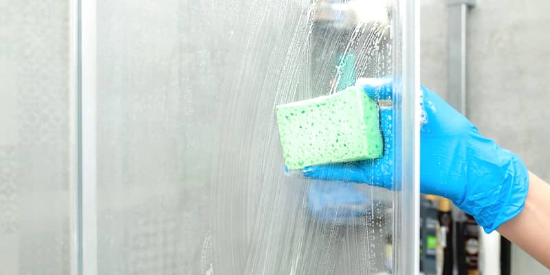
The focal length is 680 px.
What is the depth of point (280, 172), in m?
0.573
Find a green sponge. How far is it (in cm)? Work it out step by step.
Position in the image: (329, 129)
Endpoints: (281, 136), (377, 122)
Span in the image = sqrt((377 - 281)**2 + (136 - 122)**2) = 97 px
Physical span ~ 8.0 cm
Distance = focal length * physical span / span in the image = 680 * 8.0 / 97 = 56.1 cm
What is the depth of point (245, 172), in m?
0.584
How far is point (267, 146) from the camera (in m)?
0.576
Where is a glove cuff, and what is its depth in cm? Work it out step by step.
Position in the image: (496, 190)
Endpoints: (480, 225), (512, 152)
Span in the image = sqrt((512 - 480)**2 + (225 - 152)**2) = 80 px
Physical span ~ 8.0 cm
Distance = focal length * physical span / span in the image = 680 * 8.0 / 80 = 68.0 cm
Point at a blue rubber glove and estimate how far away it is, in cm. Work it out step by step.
Position in the image: (445, 162)
Endpoints: (304, 168), (527, 189)
Span in the image = sqrt((527 - 304)**2 + (189 - 168)**2) = 224 px
Physical span ~ 22.1 cm
Distance = focal length * physical span / span in the image = 680 * 22.1 / 224 = 67.1 cm
